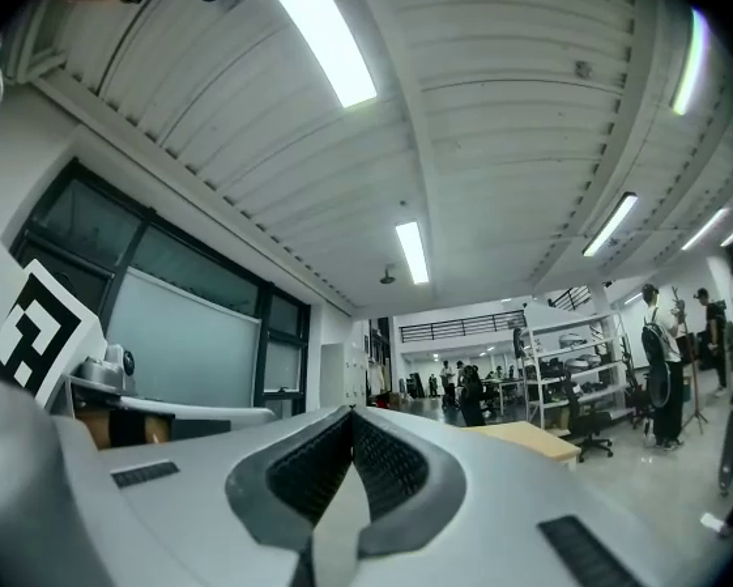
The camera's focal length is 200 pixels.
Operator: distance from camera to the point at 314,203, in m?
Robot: I'd estimate 1.81 metres.
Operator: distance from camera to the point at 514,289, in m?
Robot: I'd estimate 3.32 metres.
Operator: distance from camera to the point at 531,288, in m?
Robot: I'd estimate 3.20 metres.
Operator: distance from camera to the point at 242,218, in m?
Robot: I'd estimate 1.79 metres.
